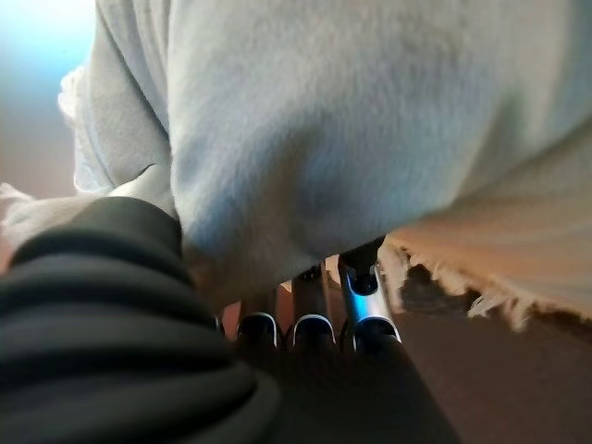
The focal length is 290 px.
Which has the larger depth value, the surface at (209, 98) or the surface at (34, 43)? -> the surface at (34, 43)
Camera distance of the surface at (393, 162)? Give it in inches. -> 2.4 inches
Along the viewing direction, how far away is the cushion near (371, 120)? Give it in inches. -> 2.2 inches
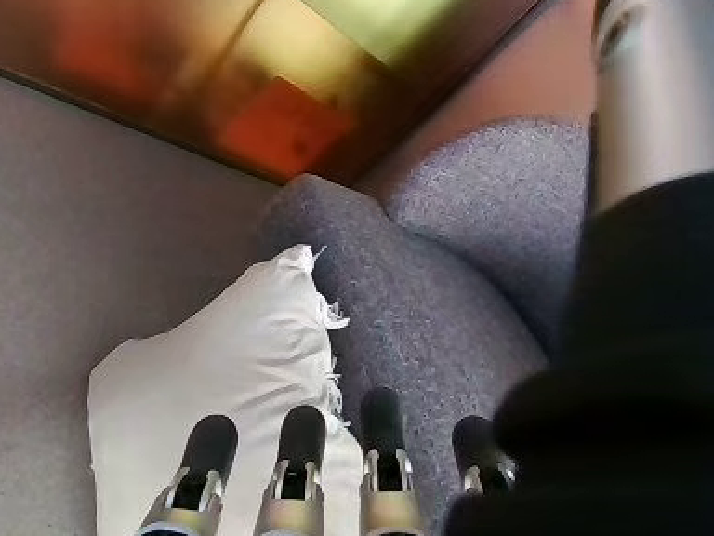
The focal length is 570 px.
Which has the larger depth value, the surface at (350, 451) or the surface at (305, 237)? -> the surface at (305, 237)
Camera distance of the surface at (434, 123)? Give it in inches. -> 64.2 inches
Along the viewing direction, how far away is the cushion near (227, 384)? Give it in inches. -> 25.1 inches
